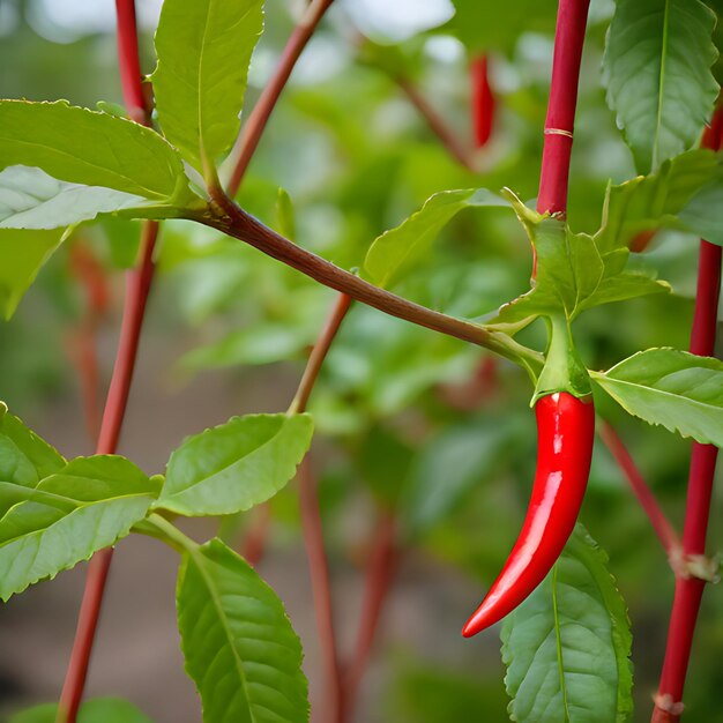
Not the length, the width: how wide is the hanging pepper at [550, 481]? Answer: My estimate is 0.012 meters.
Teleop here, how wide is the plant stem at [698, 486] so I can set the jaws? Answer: About 0.007 meters across.
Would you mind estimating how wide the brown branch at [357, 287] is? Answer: About 0.004 meters across.
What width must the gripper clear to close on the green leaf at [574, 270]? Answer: Maybe 0.020 meters.
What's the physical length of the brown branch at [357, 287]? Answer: 0.090 meters, roughly.
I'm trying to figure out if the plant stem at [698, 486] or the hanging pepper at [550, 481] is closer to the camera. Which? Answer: The hanging pepper, by the look of it.
